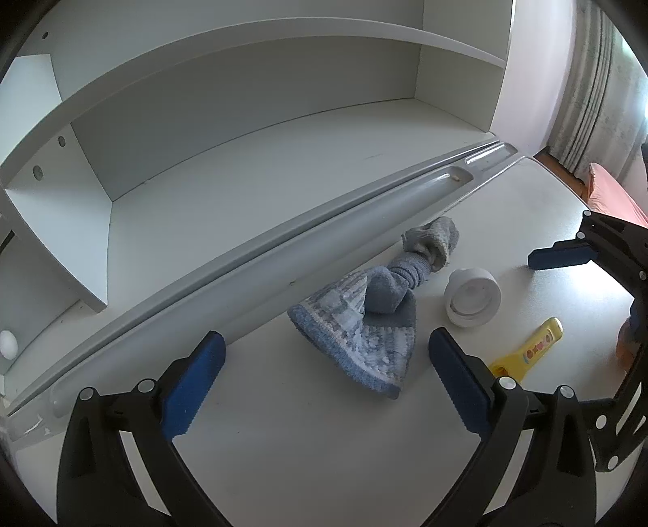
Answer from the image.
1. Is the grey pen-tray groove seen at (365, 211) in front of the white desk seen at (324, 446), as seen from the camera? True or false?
False.
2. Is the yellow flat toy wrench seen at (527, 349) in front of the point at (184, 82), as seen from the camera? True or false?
True.
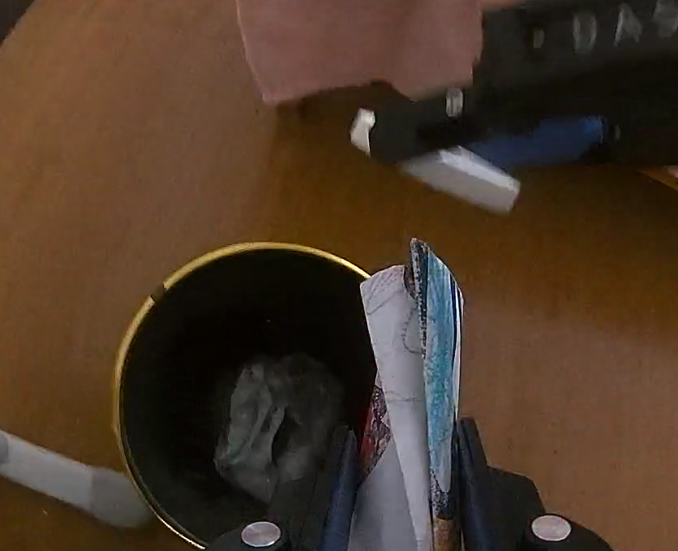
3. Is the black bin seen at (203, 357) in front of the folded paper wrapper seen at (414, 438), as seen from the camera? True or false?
False.
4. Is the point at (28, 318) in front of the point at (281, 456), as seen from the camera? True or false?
False.
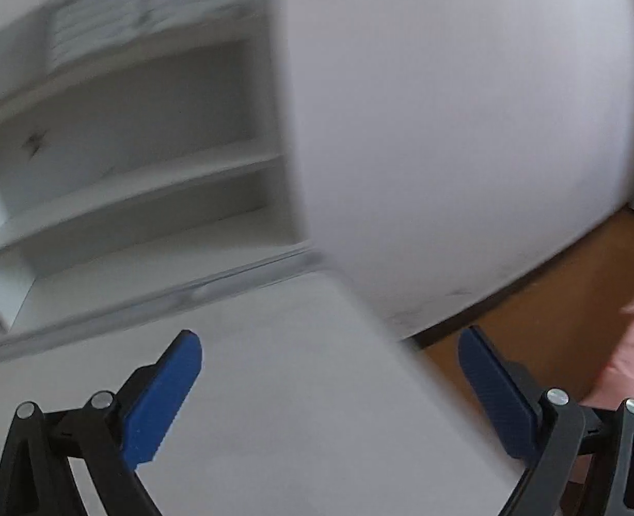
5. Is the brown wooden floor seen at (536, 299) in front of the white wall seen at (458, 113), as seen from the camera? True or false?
False.
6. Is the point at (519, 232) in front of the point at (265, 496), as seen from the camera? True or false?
False.
